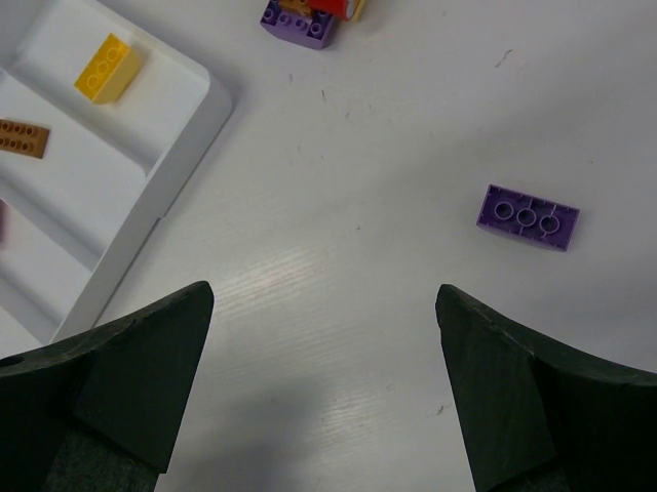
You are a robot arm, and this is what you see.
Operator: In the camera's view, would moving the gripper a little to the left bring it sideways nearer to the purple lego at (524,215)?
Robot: No.
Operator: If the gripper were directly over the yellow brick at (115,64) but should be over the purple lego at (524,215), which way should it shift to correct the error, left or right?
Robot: Right.
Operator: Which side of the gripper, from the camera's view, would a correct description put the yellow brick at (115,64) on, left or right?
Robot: Left.
